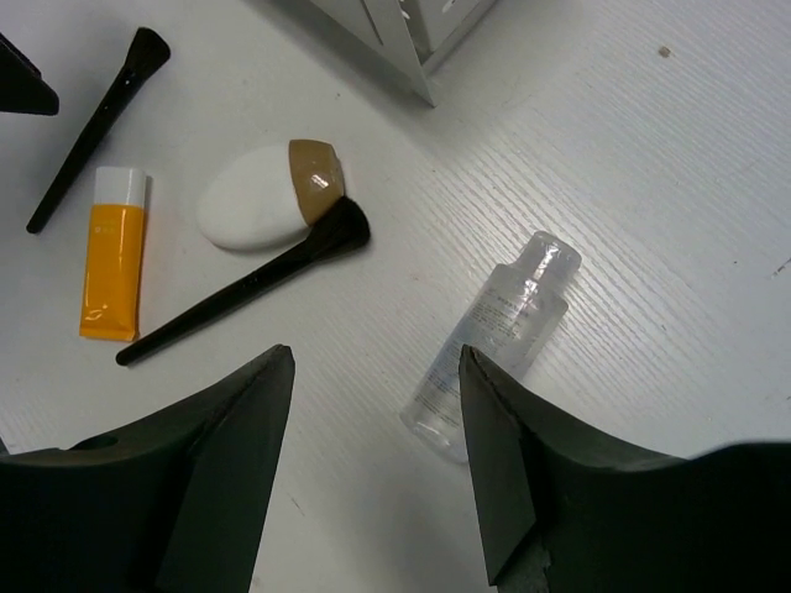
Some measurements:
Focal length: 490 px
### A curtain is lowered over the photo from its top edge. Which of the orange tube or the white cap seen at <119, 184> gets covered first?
The white cap.

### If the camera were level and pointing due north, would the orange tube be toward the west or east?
West.

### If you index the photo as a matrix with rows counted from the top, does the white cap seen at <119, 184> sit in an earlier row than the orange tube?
Yes.

